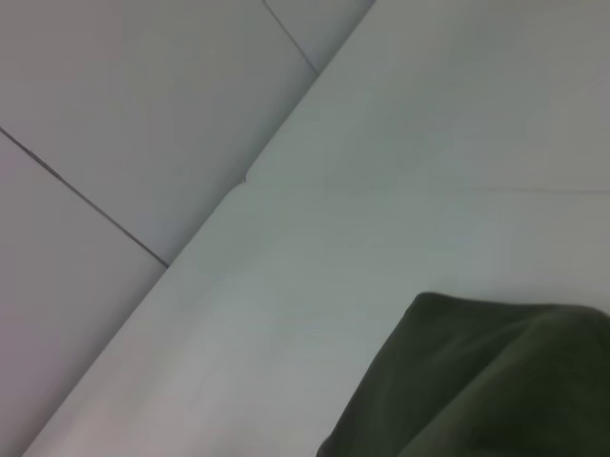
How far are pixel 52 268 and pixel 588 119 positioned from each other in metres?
0.626

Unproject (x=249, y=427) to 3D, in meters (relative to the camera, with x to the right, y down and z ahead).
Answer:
(-0.050, 0.162, 0.478)

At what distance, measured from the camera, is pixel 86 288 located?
763 millimetres

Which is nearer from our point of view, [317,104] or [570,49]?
[570,49]

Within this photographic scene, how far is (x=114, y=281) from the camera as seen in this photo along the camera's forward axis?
785mm

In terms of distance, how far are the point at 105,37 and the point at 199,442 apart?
1.696 ft

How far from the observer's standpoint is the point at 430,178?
543 mm

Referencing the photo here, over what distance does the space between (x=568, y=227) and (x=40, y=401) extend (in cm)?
66.3

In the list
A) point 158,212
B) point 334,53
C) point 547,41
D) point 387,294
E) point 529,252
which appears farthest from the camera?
point 334,53

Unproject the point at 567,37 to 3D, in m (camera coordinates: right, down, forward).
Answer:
(0.244, -0.185, 0.553)

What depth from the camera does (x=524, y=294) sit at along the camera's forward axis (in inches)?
15.30

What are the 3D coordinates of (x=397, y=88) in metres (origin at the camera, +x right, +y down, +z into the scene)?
(0.107, -0.176, 0.708)

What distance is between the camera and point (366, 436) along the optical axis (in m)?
0.389

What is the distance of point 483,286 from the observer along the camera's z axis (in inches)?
16.37

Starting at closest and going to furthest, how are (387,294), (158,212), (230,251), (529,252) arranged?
(529,252) → (387,294) → (230,251) → (158,212)

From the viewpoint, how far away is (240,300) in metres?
0.618

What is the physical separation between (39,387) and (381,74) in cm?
59.9

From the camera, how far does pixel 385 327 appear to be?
450 millimetres

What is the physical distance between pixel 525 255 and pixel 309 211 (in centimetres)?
28.5

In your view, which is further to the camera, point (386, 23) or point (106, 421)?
point (386, 23)

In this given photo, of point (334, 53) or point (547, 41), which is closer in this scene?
point (547, 41)

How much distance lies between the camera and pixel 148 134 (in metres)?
0.789

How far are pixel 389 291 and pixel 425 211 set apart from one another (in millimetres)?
87
